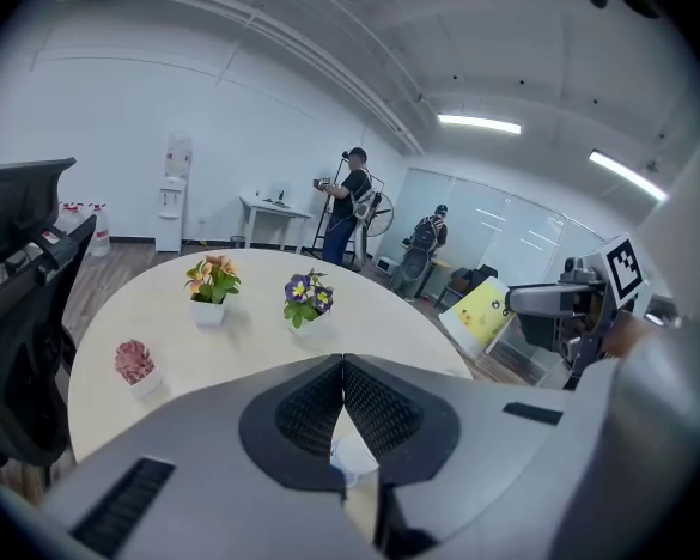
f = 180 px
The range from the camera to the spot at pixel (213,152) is 148.7 centimetres.
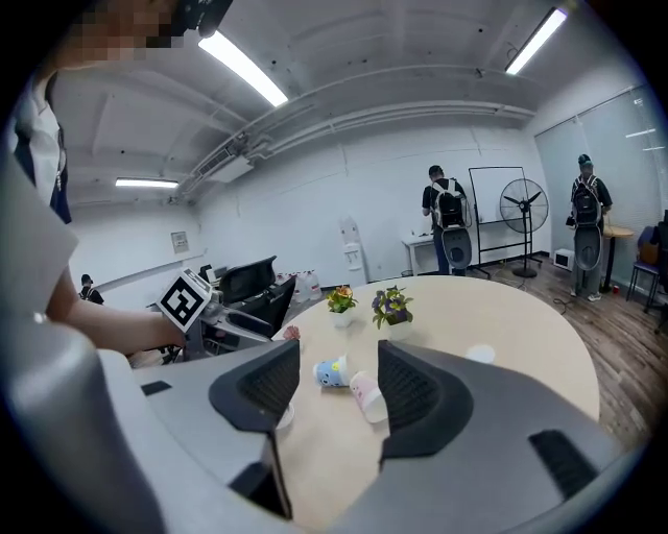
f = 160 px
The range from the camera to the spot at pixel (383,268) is 271.1 centimetres.
